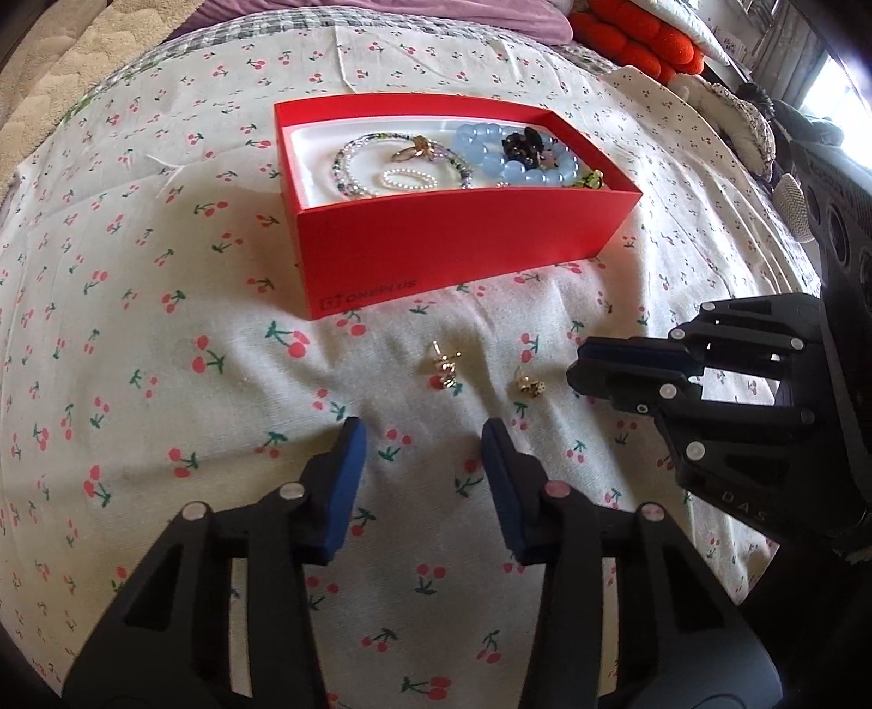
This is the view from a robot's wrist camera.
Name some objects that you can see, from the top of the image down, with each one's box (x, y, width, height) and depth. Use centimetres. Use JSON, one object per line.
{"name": "red box", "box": [275, 93, 367, 226], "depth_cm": 11.1}
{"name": "multicolored bead bracelet", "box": [332, 132, 141, 67], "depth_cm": 12.5}
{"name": "white pearl ring", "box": [381, 168, 57, 23], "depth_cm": 13.8}
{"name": "gold earring", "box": [432, 340, 30, 49], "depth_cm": 13.8}
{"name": "gold earring", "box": [514, 366, 32, 32], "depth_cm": 14.3}

